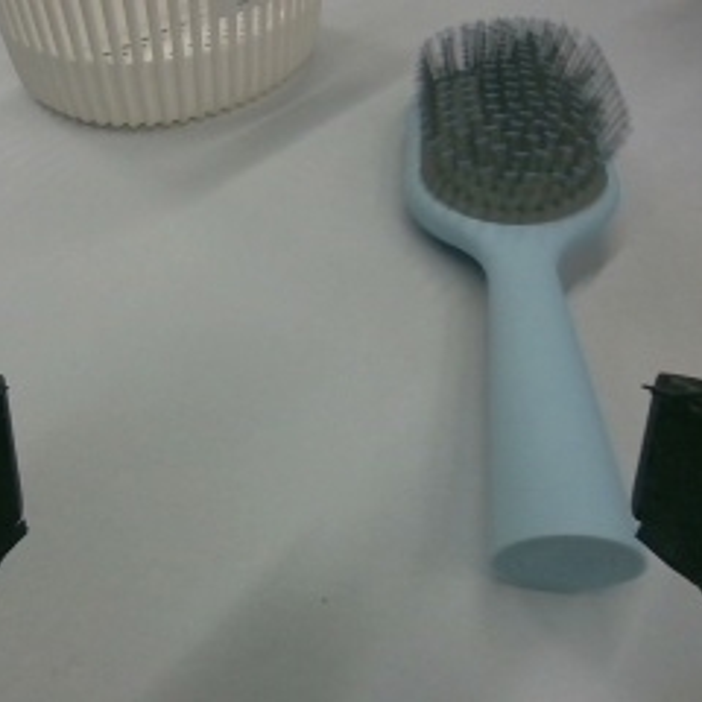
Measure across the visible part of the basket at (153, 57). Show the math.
True span ≈ 12.4 cm
Edge pixels: (16, 64), (299, 64)
Span in pixels = 299 - 16 = 283 px
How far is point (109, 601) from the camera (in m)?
0.15
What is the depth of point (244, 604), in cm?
14.7
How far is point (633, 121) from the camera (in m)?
0.30
